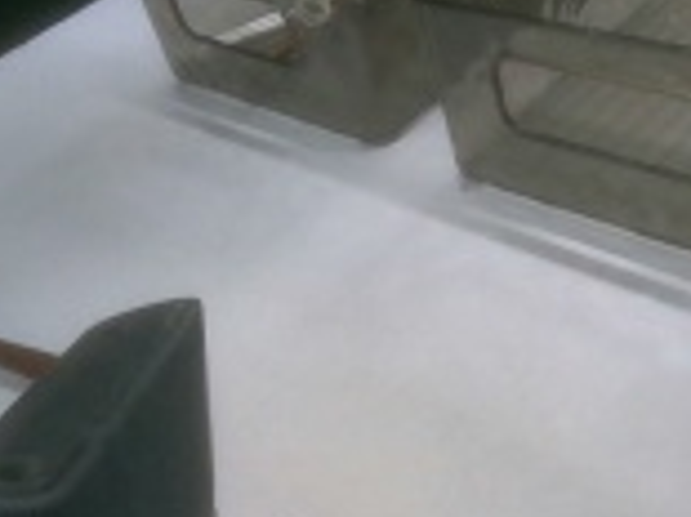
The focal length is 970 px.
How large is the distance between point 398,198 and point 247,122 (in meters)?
0.105

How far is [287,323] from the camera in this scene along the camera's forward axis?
13.26 inches

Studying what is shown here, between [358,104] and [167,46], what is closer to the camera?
[358,104]

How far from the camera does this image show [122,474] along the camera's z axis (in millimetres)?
77

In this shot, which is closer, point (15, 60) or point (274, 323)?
point (274, 323)

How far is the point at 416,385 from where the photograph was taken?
0.298 meters

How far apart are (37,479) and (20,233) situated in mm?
377

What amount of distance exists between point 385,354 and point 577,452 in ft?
0.246

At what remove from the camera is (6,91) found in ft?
1.777

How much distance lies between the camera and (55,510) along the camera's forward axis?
67 mm

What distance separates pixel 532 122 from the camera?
336 mm

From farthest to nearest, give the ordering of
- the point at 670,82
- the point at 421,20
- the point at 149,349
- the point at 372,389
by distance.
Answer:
the point at 421,20 > the point at 372,389 > the point at 670,82 > the point at 149,349

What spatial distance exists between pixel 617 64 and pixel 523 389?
3.89 inches

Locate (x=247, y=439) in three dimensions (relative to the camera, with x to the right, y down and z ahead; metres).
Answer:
(-0.029, 0.056, 0.301)

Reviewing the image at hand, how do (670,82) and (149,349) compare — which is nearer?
(149,349)

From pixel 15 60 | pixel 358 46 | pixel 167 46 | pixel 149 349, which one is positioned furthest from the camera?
pixel 15 60

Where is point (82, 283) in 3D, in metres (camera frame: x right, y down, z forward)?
(-0.101, 0.010, 0.388)

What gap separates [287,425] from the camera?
0.985 ft

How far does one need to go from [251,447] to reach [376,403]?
0.040 metres

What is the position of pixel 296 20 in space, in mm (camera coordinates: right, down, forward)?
(-18, -93, 387)

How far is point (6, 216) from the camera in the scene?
0.443 meters

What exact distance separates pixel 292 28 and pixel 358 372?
0.154m

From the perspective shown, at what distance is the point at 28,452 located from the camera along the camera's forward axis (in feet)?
0.241
